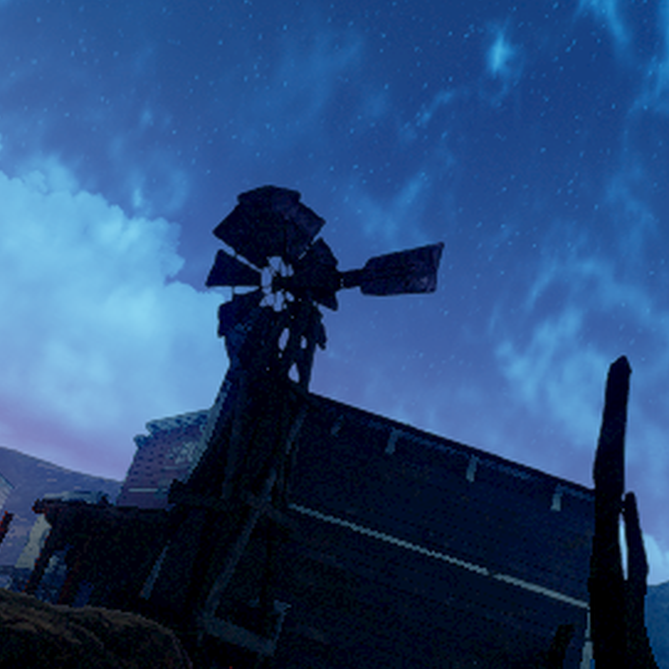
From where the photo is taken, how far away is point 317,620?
1406 cm

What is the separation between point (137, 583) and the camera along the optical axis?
354 inches

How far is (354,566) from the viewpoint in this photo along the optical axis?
14.5 m

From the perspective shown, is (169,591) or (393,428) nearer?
(169,591)

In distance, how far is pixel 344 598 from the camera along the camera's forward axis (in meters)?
14.3

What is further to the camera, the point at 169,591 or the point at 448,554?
the point at 448,554

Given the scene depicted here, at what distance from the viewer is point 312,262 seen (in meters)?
12.0

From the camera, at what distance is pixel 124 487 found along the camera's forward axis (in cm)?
4232

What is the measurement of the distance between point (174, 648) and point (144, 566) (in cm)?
446

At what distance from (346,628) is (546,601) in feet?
12.5

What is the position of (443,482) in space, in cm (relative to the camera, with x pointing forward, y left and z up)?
(1540, -212, -289)

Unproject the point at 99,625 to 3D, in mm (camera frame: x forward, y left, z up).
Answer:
(4712, 1392, -1734)

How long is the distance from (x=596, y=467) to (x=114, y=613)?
460 centimetres

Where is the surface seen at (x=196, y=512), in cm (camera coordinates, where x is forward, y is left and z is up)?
(1447, 252, -326)

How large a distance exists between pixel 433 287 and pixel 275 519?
3.41 metres

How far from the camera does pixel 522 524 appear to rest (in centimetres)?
1530

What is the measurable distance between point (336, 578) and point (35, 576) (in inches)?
206

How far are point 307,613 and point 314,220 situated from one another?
701cm

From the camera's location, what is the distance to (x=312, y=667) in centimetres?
1374

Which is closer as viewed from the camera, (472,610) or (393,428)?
(472,610)

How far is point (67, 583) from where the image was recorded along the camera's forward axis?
644 inches
